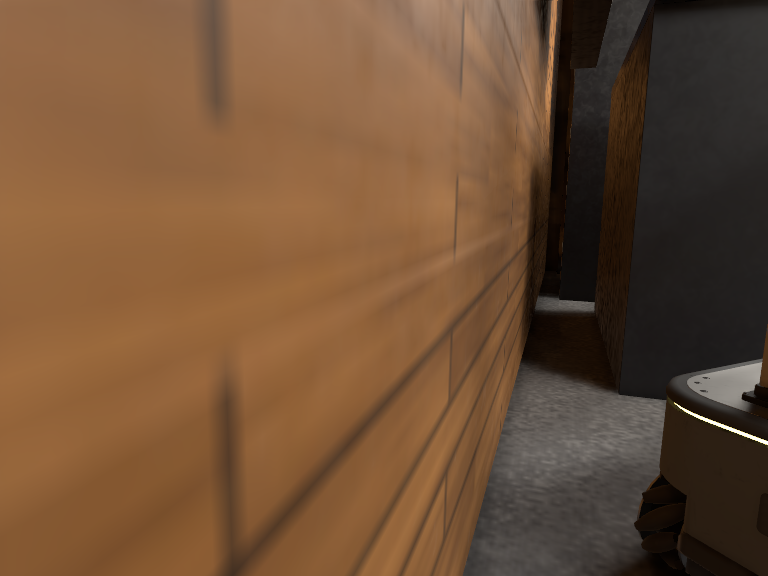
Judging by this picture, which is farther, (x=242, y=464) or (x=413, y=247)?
(x=413, y=247)

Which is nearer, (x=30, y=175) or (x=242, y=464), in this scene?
(x=30, y=175)

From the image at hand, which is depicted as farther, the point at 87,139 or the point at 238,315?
the point at 238,315

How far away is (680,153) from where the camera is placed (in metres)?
1.200

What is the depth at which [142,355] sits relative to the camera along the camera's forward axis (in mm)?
123

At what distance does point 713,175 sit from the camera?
3.893 feet

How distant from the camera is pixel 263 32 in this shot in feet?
0.532

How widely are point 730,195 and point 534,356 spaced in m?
0.687

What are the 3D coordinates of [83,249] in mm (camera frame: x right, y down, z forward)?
(-60, -8, 106)

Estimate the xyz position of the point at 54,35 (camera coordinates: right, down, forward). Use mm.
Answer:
(-60, -46, 97)

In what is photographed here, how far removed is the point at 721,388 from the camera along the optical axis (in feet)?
2.122

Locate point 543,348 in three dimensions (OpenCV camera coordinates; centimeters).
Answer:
(51.6, 19.6, 172.8)

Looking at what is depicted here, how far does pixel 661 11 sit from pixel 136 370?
1.390 meters

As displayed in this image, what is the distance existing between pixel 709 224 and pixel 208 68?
1.322 meters

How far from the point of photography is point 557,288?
9.598 ft

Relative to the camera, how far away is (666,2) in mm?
1163

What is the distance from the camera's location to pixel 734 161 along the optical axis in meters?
1.170

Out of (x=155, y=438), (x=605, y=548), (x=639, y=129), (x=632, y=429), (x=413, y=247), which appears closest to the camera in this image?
(x=155, y=438)

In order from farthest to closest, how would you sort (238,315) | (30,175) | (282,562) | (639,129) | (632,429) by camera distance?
(639,129)
(632,429)
(282,562)
(238,315)
(30,175)

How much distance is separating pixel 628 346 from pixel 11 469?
137.5 centimetres

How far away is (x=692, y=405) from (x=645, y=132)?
2.672ft

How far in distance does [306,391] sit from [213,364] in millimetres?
64

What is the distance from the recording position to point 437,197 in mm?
400
